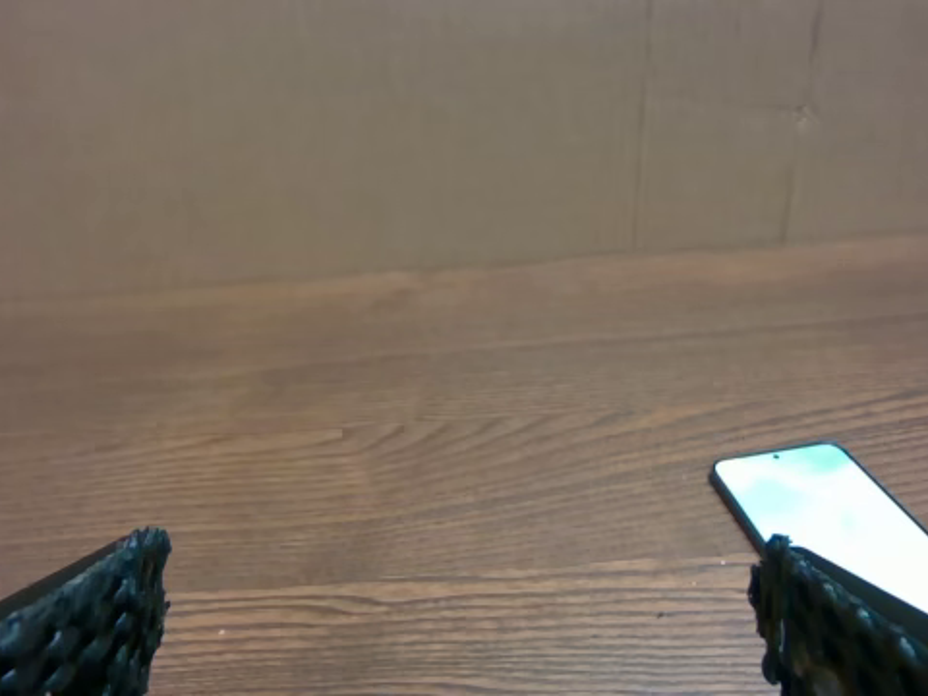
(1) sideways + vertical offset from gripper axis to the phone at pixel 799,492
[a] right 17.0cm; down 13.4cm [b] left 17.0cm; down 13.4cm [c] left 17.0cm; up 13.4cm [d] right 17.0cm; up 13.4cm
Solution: [a] right 17.0cm; down 13.4cm
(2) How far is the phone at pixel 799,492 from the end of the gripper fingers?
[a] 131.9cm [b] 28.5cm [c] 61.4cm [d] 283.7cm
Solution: [b] 28.5cm
